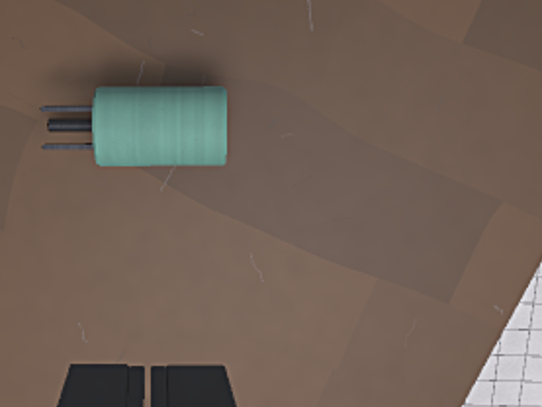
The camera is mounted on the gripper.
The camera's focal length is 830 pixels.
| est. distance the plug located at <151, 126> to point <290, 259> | 8.0cm |
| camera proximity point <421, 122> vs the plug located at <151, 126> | the plug located at <151, 126> |
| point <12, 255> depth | 31.1cm |
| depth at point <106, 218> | 31.2cm |
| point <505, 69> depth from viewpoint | 31.6cm |
